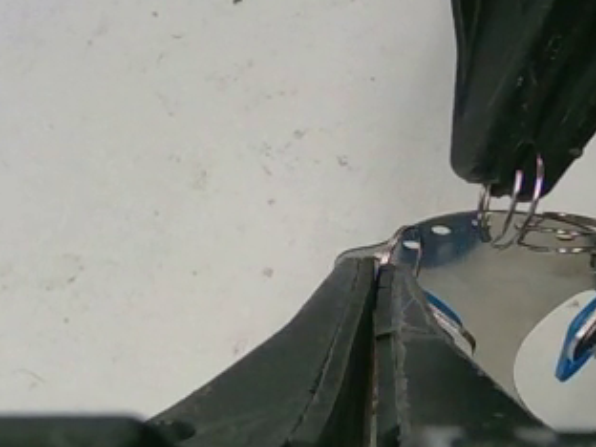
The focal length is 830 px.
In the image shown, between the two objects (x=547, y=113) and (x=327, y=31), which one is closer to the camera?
(x=547, y=113)

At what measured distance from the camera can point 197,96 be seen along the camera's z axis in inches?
20.23

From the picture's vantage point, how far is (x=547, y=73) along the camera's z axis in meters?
0.148

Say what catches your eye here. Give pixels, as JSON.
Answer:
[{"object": "keyring", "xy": [499, 270]}]

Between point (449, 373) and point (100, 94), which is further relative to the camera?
point (100, 94)

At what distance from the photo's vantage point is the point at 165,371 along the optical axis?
418 millimetres

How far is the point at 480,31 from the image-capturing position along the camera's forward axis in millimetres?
167

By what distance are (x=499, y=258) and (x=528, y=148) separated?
23 mm

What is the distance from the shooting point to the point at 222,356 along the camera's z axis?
416 mm

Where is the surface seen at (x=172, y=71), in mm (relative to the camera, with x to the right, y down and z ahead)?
(-77, -96, 530)

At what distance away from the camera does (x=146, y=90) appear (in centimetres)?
52.5

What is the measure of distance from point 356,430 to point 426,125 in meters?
0.372

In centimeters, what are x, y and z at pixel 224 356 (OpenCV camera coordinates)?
(-3.4, 6.4, 41.6)

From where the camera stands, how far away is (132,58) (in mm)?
543

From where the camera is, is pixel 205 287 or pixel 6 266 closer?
pixel 205 287

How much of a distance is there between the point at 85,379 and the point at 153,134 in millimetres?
152

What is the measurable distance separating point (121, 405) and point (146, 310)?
0.166ft

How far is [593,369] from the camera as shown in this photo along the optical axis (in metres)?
0.375
